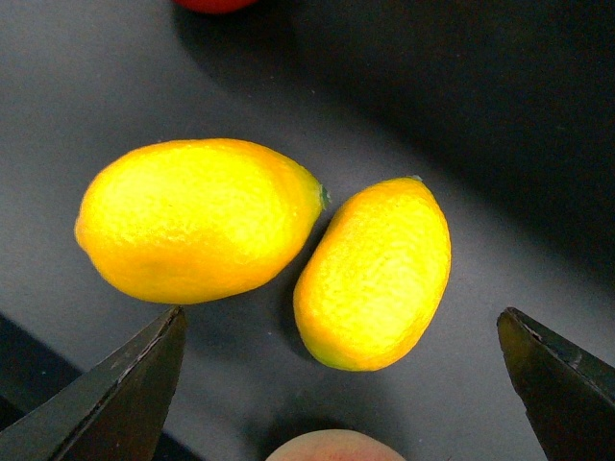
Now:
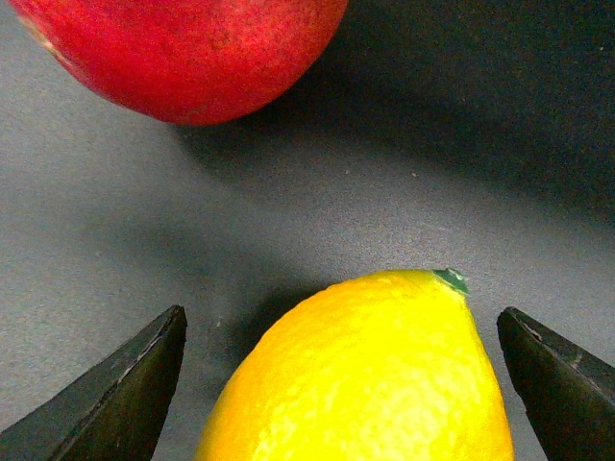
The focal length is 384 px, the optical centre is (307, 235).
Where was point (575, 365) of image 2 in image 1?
on the gripper
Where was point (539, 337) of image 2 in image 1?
on the gripper
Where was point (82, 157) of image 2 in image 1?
[119, 38]
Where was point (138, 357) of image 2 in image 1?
on the gripper
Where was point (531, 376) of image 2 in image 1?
on the gripper
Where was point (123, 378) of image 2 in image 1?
on the gripper
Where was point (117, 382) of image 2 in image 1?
on the gripper
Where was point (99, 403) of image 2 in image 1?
on the gripper
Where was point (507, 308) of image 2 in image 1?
on the gripper
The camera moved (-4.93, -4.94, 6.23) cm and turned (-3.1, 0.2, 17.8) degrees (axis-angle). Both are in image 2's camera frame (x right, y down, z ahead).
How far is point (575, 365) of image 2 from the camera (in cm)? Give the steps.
Same point in image 1: it moves with the camera, so can't triangulate
Depth by eye ≈ 7.5 cm
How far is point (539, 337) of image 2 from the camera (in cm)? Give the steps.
Same point in image 1: it moves with the camera, so can't triangulate
Depth by eye ≈ 8.4 cm
